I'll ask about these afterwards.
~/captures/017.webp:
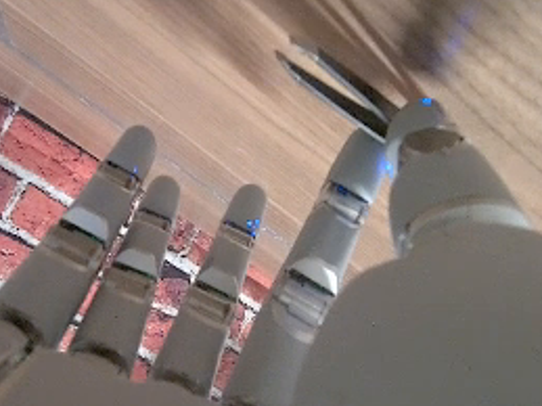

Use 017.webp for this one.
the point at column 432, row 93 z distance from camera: 15 cm.
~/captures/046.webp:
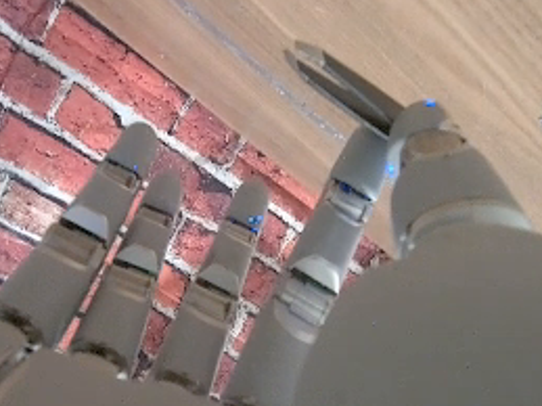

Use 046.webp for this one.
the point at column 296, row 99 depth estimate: 41 cm.
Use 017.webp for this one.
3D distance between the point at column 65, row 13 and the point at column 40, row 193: 42 cm.
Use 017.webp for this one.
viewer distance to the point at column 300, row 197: 30 cm.
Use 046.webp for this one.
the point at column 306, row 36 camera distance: 31 cm.
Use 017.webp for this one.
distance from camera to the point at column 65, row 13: 24 cm.
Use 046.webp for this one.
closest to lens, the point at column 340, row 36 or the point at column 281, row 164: The point at column 340, row 36.
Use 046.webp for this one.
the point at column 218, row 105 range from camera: 59 cm.
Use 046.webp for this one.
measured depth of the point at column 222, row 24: 37 cm.
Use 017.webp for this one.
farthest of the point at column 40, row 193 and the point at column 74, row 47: The point at column 40, row 193.
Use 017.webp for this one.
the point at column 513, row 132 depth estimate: 15 cm.
